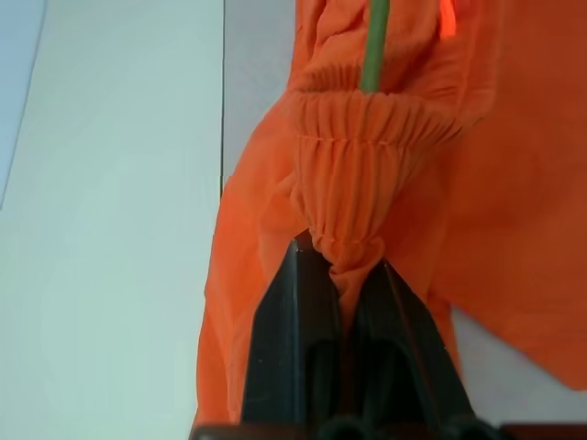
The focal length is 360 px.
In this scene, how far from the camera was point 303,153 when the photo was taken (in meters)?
0.07

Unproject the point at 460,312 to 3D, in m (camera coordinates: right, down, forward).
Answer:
(0.085, 0.046, 0.182)

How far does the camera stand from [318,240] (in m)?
0.07

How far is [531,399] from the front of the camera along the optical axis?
172mm

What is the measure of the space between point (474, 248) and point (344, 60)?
0.14 meters

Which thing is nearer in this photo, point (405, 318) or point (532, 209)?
point (405, 318)

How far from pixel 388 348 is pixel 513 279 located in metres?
0.15

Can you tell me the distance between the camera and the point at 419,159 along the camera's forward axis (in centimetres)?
6.5

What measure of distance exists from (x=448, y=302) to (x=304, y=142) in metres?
0.15

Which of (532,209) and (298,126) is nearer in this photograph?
(298,126)

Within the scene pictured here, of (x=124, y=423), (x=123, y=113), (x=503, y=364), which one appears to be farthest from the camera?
(x=123, y=113)

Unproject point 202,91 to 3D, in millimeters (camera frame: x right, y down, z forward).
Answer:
(-87, -125, 348)

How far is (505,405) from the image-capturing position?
177 millimetres

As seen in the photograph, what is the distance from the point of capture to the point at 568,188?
17.6 centimetres

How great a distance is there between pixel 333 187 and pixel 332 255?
1.3 centimetres

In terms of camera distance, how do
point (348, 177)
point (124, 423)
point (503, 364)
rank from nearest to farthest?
point (348, 177), point (503, 364), point (124, 423)

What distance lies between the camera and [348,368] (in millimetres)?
66

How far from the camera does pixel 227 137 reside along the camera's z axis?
31.7cm

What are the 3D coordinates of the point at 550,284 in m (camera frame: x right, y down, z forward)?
(0.121, 0.030, 0.169)

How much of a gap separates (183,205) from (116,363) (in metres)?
0.14

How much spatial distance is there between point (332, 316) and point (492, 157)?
0.556ft

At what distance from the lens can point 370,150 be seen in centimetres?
6.1

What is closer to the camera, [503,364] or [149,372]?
[503,364]
